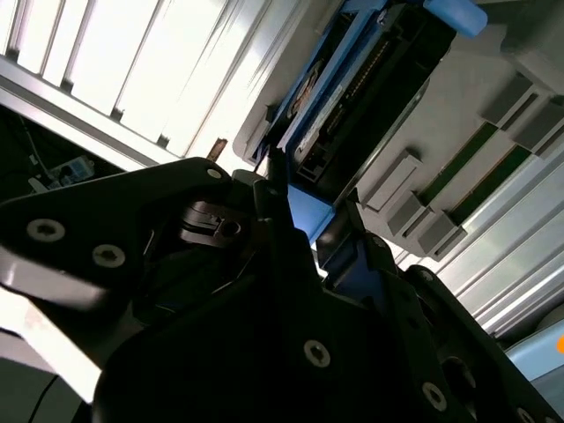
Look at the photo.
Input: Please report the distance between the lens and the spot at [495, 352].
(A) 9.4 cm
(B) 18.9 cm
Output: (A)
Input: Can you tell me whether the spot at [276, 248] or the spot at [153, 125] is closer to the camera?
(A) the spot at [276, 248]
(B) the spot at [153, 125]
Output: (A)
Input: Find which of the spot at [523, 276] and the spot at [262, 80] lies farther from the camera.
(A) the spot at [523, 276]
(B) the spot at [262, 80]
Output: (A)
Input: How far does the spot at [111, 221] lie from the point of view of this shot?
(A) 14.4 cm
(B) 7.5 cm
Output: (B)
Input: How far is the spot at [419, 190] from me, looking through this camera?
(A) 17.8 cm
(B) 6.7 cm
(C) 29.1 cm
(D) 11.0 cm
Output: (C)
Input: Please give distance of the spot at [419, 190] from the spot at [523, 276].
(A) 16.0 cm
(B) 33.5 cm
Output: (A)
